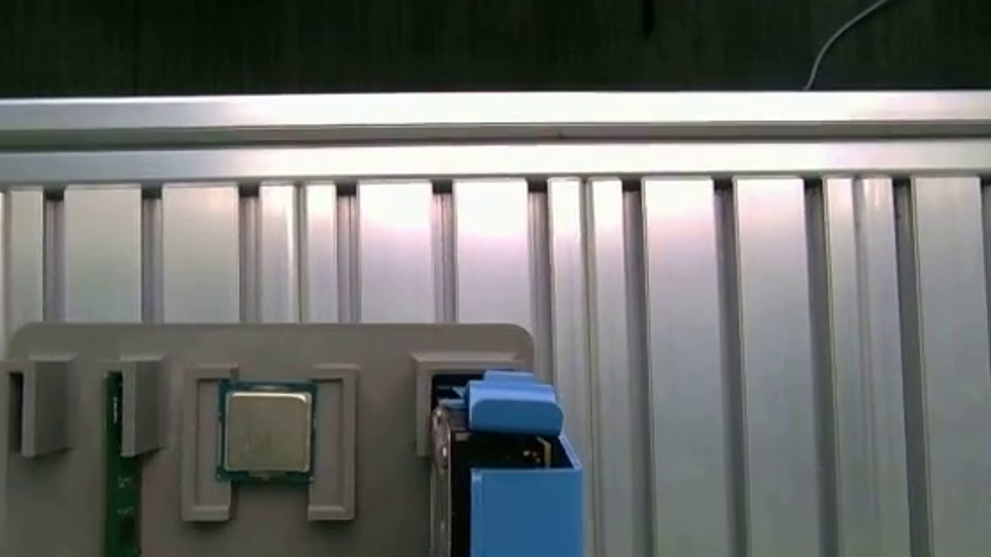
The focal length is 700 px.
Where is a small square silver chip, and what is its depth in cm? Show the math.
Position in the image: (268, 423)
Edges: (224, 432), (312, 432)
Apparent size = 312 - 224 = 88 px
Real size ~ 3.3 cm
Distance from the camera = focal length * real size / apparent size = 700 * 3.3 / 88 = 26.2 cm
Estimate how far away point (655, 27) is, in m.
1.147
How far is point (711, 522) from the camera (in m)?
0.290
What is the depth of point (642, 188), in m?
0.296
